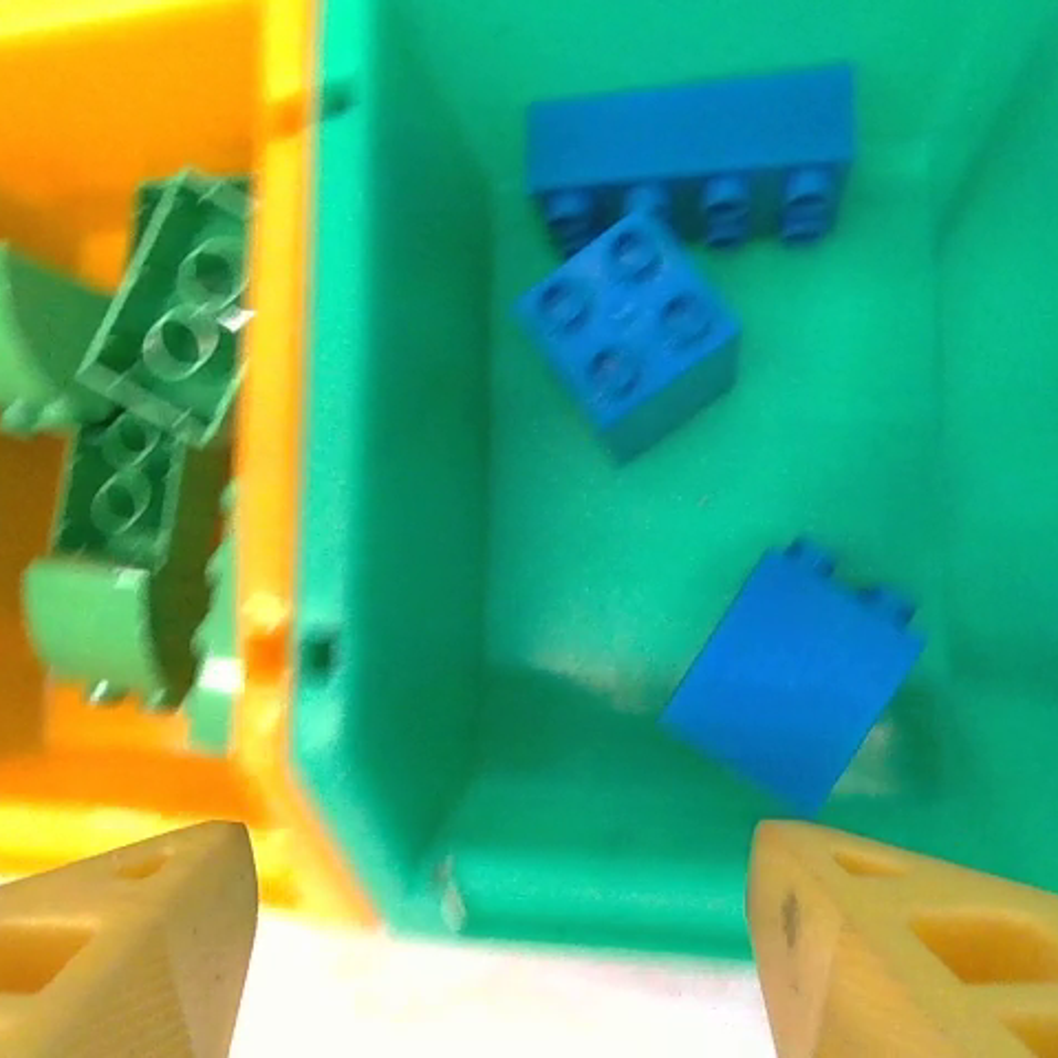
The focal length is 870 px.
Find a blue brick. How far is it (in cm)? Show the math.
Position in the image: (807, 660)
Edges: (735, 770), (852, 588)
Span in the image = √((852 − 735)² + (770 − 588)²) = 216 px
Actual span ≈ 3.9 cm
Distance from the camera = focal length × actual span ÷ span in the image = 870 × 3.9 ÷ 216 = 15.7 cm
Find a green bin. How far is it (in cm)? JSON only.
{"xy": [953, 408], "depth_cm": 17.1}
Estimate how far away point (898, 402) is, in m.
0.185
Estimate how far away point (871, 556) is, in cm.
18.3
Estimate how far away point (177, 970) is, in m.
0.073
